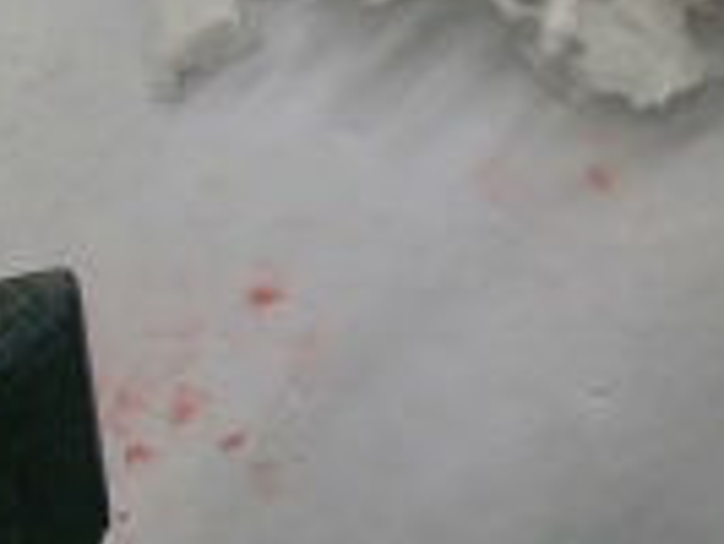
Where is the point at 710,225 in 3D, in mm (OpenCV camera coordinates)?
(41, -5, 139)

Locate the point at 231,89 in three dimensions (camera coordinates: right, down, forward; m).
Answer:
(-0.019, -0.026, 0.180)

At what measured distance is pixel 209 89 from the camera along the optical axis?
7.17 inches

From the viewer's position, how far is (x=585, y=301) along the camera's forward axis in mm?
139

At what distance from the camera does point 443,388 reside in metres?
0.139

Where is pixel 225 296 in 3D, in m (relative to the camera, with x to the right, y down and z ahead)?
(-0.017, 0.004, 0.159)

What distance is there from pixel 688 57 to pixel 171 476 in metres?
0.083

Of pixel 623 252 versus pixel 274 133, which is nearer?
pixel 623 252

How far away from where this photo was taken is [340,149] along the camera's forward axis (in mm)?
166

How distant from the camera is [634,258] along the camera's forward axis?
140 mm

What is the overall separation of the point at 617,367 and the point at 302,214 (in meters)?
0.051

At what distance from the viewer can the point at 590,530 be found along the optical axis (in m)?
0.123

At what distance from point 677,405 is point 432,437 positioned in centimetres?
2.8

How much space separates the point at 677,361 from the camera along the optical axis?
0.428 feet

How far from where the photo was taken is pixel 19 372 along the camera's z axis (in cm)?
9.1

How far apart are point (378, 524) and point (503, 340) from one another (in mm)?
27

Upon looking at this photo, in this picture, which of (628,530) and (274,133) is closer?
(628,530)

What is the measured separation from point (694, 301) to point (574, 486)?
1.03 inches

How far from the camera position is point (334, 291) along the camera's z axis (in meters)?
0.153

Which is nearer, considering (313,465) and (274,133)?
(313,465)
